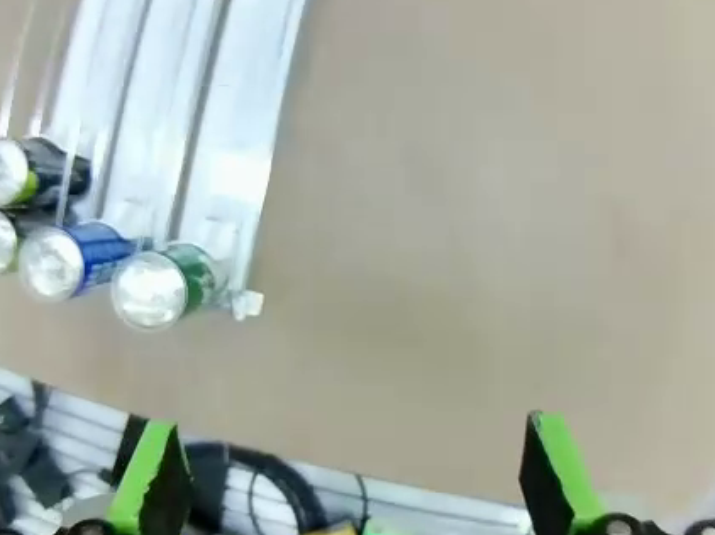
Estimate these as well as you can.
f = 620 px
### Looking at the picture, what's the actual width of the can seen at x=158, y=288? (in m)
Just about 0.045 m.

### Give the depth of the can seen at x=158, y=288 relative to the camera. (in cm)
That's 37.8 cm.

